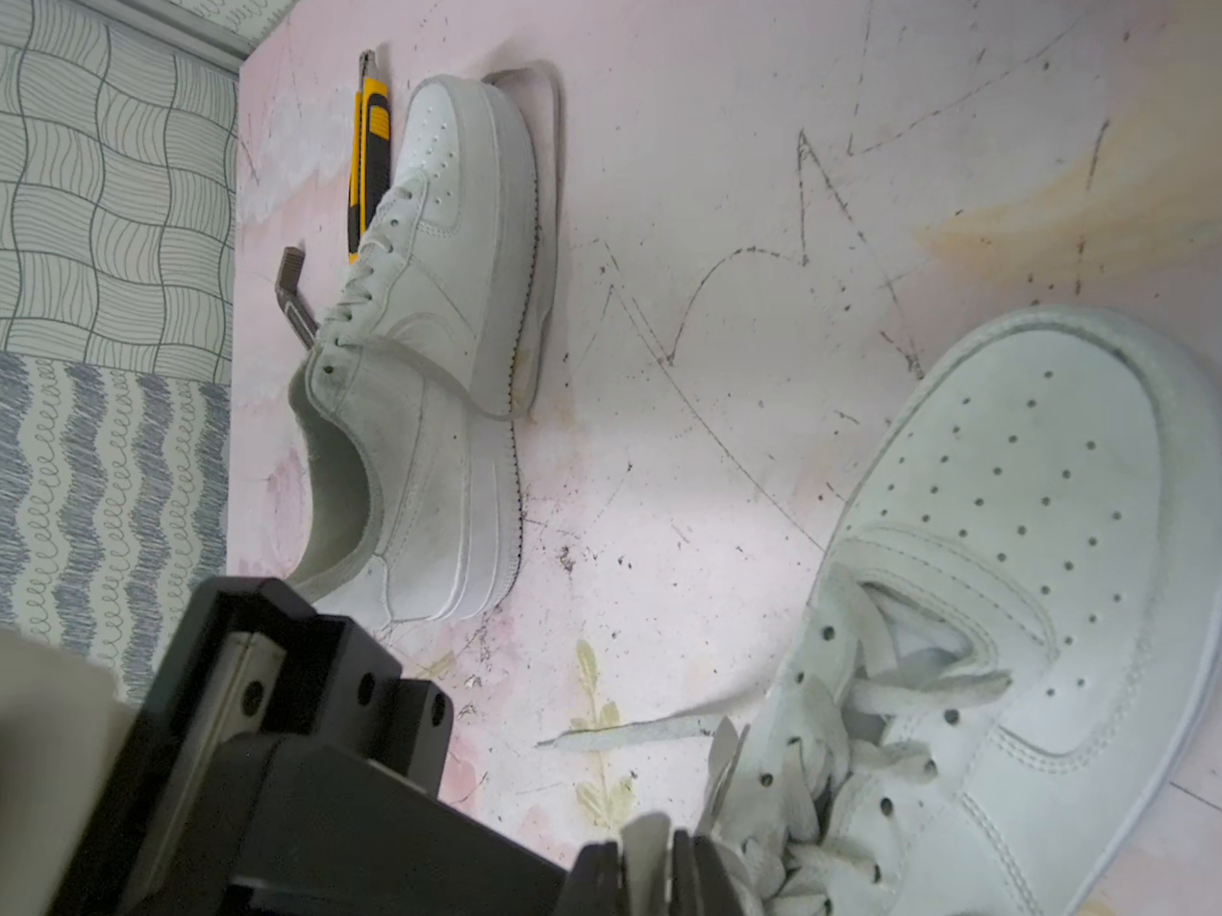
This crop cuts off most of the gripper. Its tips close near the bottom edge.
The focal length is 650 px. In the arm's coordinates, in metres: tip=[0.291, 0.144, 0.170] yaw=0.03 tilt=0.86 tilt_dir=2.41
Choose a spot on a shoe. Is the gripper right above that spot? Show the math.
Shoe: at (944, 773)
Spot straight below the gripper: (854, 756)
Gap right in the picture ~ 0.017 m
Gap up in the picture ~ -0.005 m
Picture right, in the arm's axes = (cos(yaw), sin(yaw)) = (cos(0.03), sin(0.03)) = (1.000, 0.030)
Picture up, in the arm's axes = (-sin(yaw), cos(yaw)) = (-0.030, 1.000)
Move = gap right * picture right + gap up * picture up = 0.017 * (1.000, 0.030) + (-0.005) * (-0.030, 1.000) = (0.017, -0.004) m
New position = tip + move = (0.291, 0.144) + (0.017, -0.004) = (0.308, 0.140) m
Length of the move = sqrt(0.017**2 + (-0.004)**2) = 0.017 m
Lined up (within 0.02 m)? 0.017 < 0.02, so yes
